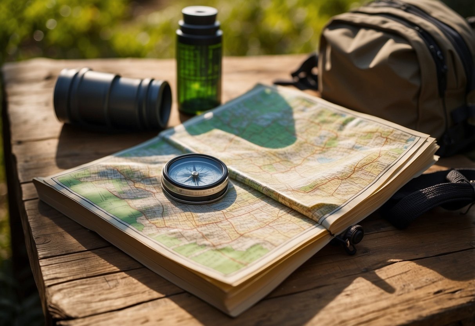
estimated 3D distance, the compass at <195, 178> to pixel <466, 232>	29.7 cm
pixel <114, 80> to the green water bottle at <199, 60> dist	11.3 cm
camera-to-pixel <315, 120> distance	89.0 cm
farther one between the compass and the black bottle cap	the black bottle cap
